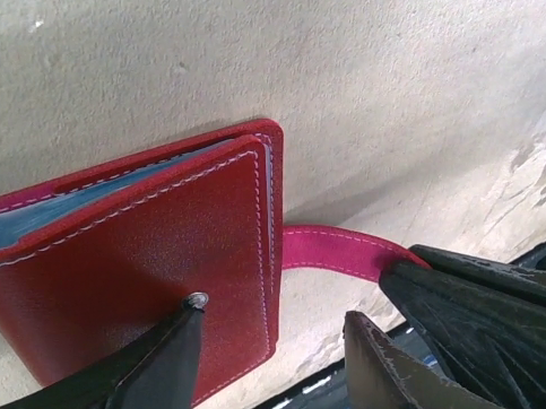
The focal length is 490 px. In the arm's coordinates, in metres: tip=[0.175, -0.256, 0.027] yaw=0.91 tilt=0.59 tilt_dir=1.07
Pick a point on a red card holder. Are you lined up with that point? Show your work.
Red card holder: pixel (77, 277)
Spot straight below the gripper: (248, 292)
Error right in the picture ≈ -0.045 m
Error up in the picture ≈ 0.037 m
Picture right, in the arm's axes = (cos(yaw), sin(yaw)) = (cos(0.91), sin(0.91)) = (0.614, 0.790)
Picture up, in the arm's axes = (-sin(yaw), cos(yaw)) = (-0.790, 0.614)
Move = error right × picture right + error up × picture up = -0.045 × (0.614, 0.790) + 0.037 × (-0.790, 0.614) = (-0.057, -0.013) m
Goal = tip + move = (0.175, -0.256) + (-0.057, -0.013) = (0.118, -0.269) m
Distance to move = √((-0.057)² + (-0.013)²) = 0.058 m
Lined up (within 0.02 m)? 0.058 ≥ 0.02, so no
